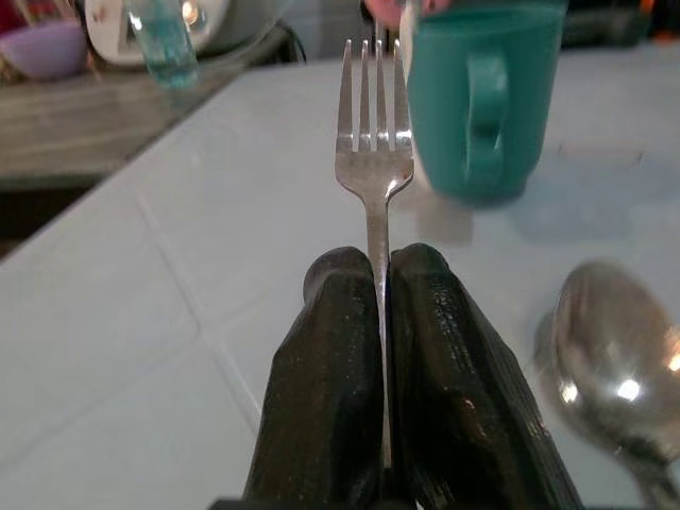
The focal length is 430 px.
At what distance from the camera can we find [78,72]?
80.9 centimetres

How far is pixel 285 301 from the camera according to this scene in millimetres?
193

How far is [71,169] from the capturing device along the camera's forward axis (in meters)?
0.404

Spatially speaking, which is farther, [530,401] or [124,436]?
[124,436]

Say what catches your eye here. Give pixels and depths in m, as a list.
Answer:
- fork (374, 170): 0.119 m
- spoon (615, 368): 0.123 m

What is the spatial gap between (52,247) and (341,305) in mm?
271

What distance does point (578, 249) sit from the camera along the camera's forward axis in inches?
7.83

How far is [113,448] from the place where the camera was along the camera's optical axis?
0.467 ft

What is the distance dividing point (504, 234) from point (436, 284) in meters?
0.157

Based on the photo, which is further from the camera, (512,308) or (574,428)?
(512,308)

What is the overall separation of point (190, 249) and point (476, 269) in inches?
6.08

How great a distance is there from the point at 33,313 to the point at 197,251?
8.3 centimetres

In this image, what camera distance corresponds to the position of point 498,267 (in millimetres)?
195

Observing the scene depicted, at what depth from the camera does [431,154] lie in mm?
226

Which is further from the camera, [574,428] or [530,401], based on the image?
[574,428]

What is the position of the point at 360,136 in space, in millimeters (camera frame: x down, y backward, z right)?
(-33, -130, 7)

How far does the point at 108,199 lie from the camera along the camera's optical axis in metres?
0.327

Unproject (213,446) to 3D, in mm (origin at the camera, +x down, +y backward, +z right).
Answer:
(65, -139, -41)
